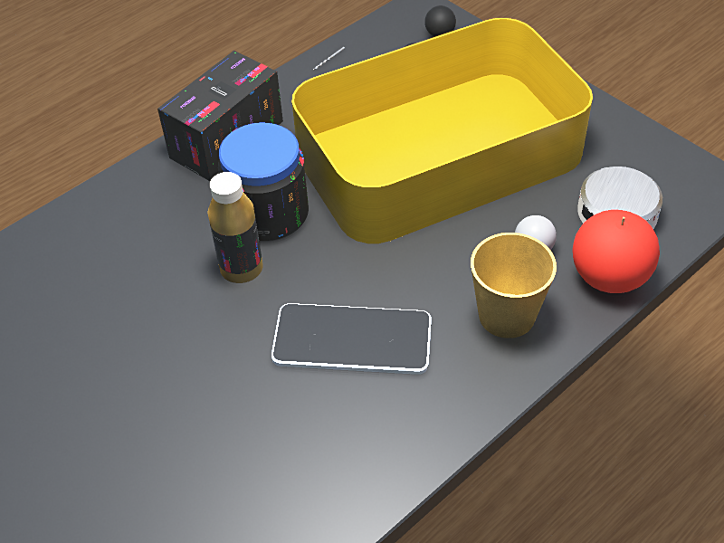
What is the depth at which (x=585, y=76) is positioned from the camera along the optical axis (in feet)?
7.927

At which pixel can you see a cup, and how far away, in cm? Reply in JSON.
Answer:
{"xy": [511, 275], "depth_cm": 101.7}

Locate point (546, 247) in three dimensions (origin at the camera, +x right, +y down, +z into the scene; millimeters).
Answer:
(175, -23, 972)

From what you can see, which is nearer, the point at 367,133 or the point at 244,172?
the point at 244,172

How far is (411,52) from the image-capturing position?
3.848 feet

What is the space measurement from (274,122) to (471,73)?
0.811 ft

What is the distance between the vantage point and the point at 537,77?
120.7cm

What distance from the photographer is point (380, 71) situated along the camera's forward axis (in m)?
1.172

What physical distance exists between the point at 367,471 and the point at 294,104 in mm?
416

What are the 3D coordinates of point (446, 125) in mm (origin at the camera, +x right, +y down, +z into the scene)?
(99, -172, 1199)

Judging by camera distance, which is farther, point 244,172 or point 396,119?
point 396,119

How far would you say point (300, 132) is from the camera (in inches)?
43.98

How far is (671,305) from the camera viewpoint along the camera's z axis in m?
1.972

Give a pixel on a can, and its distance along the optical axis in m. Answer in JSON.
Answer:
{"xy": [620, 194], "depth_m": 1.075}

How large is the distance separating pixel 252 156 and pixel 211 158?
0.365 ft

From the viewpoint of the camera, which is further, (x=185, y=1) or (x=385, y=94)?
(x=185, y=1)

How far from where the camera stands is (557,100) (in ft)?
3.875

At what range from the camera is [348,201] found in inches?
41.38

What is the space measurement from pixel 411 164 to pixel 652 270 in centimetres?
30.4
